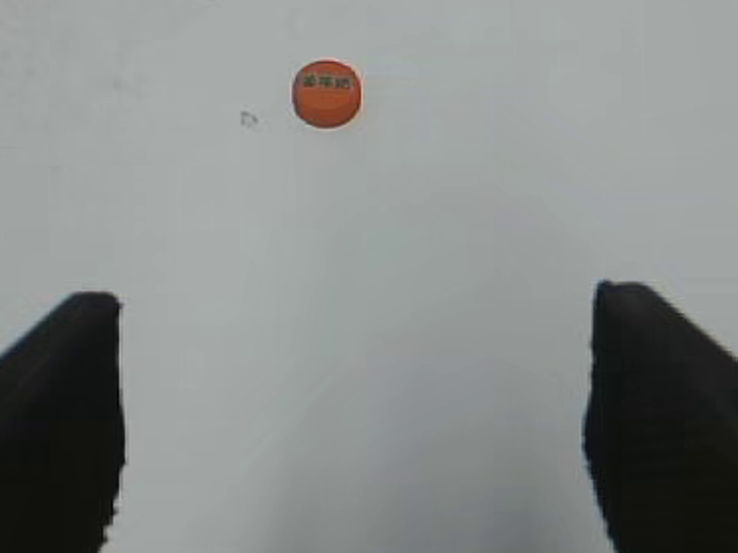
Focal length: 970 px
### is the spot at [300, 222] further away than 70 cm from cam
No.

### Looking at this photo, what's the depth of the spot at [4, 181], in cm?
About 39.3 cm from the camera.

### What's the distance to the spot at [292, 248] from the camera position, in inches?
15.2 in or so.

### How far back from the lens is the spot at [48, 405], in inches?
It's roughly 3.7 in from the lens.

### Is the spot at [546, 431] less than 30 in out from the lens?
Yes.

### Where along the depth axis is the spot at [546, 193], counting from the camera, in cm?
Its depth is about 40.8 cm.

